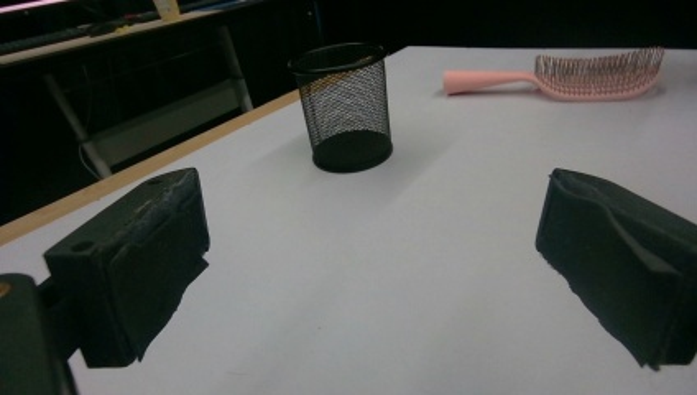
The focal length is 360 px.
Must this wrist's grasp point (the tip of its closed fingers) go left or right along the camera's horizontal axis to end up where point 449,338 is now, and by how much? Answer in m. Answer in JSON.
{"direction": "right", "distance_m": 0.043}

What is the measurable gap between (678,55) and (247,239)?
0.642 meters

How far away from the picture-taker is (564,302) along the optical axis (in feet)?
0.641

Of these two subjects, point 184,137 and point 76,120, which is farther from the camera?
point 184,137

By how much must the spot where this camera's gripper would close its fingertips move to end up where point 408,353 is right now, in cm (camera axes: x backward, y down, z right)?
(-7.0, 7.7, 2.1)

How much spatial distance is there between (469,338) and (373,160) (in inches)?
7.76

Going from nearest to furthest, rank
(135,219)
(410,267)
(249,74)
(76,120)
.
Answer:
(135,219), (410,267), (76,120), (249,74)

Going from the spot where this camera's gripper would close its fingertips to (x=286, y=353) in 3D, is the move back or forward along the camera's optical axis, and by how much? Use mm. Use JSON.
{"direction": "forward", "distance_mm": 79}

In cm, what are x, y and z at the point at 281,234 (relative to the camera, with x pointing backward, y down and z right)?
(-27.8, 2.9, -5.2)

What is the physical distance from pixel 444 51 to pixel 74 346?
0.767 meters

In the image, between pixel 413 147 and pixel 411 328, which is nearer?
pixel 411 328

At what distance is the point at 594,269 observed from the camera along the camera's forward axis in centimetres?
7.3

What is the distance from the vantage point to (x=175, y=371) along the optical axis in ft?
0.621

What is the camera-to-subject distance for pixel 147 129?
5.381 ft

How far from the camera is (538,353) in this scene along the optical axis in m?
0.173

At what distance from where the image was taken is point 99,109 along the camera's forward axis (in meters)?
1.526

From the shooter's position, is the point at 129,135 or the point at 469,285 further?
the point at 129,135

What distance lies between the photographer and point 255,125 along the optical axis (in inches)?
19.39

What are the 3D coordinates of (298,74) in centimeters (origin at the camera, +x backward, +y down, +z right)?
(-30.5, -10.5, -4.3)

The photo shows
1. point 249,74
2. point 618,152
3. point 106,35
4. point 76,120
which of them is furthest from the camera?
point 249,74

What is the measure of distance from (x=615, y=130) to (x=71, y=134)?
1.760m

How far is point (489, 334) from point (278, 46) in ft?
7.150

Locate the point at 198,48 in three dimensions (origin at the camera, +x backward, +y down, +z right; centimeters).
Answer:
(-178.3, -75.0, -75.7)

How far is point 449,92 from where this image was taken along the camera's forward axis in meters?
0.484

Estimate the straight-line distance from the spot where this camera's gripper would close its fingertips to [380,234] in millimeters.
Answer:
155

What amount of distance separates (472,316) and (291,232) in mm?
146

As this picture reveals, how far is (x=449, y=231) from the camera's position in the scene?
0.257m
